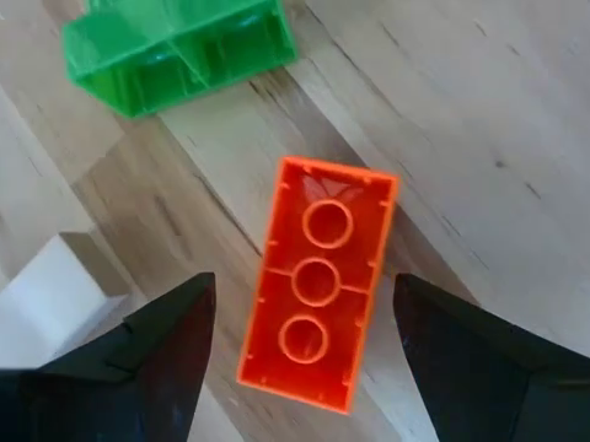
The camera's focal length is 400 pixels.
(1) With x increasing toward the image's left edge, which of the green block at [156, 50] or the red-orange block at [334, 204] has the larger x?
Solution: The green block.
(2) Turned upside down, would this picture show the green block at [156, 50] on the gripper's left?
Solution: No.
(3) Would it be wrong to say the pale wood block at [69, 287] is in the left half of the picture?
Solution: No.
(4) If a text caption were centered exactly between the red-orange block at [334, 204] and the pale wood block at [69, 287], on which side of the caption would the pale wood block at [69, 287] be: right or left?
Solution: Left.
